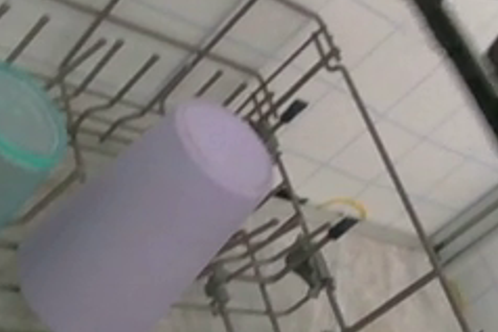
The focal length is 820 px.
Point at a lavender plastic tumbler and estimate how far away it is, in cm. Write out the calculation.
Position in the image: (107, 266)
Opposite edges: (48, 324), (247, 125)
Apparent size = √((247 − 48)² + (324 − 125)²) = 281 px
Real size ≈ 14.6 cm
Depth = focal length × real size / apparent size = 820 × 14.6 / 281 = 42.6 cm
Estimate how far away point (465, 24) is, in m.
0.669
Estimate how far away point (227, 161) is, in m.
0.384
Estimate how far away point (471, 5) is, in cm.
65.3
